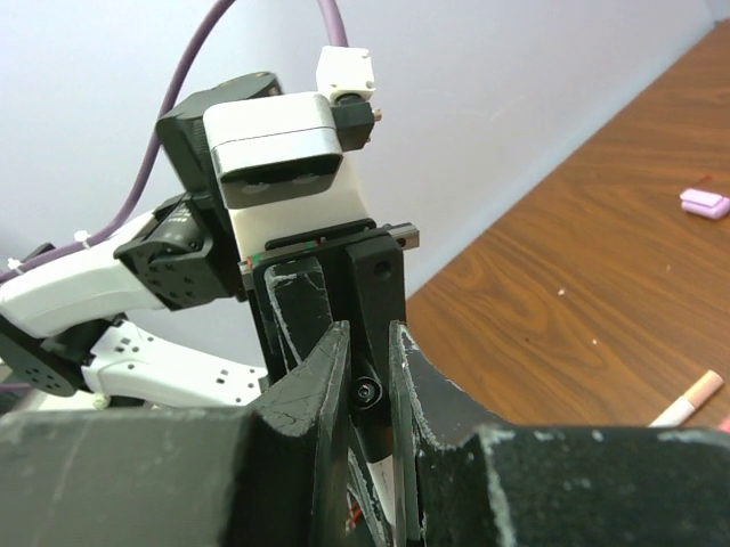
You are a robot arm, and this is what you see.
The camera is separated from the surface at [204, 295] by 11.2 in.
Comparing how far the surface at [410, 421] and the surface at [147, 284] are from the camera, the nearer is the surface at [410, 421].
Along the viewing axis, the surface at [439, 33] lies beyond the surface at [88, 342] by 8.0 in.
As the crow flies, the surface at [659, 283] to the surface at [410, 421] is 17.8 in.
